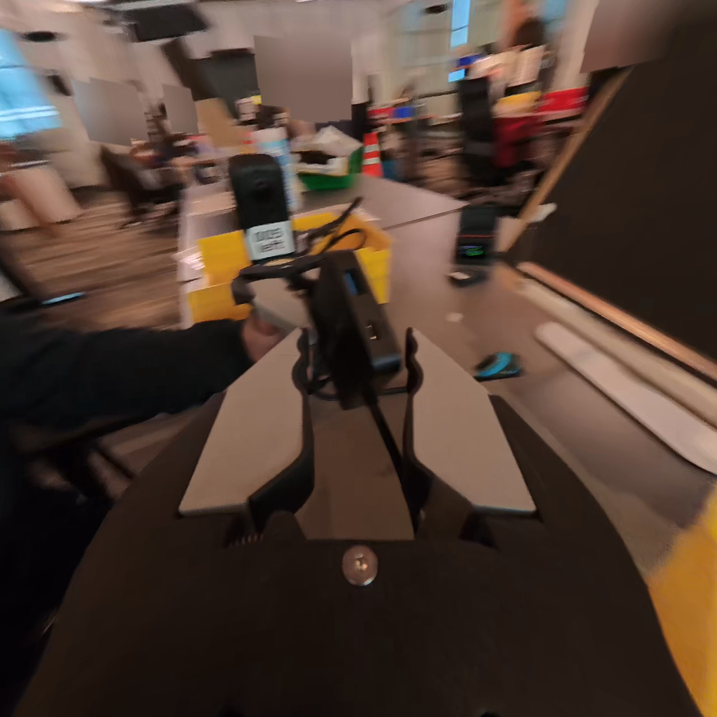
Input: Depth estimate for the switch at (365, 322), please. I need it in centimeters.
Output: 11.4 cm, roughly.
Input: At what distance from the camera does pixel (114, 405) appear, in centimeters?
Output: Roughly 36.1 cm.
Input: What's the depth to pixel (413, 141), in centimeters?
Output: The depth is 391.7 cm.
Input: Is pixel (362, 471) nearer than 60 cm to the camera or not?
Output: Yes.
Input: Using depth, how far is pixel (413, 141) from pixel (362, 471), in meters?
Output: Just about 4.723 m.
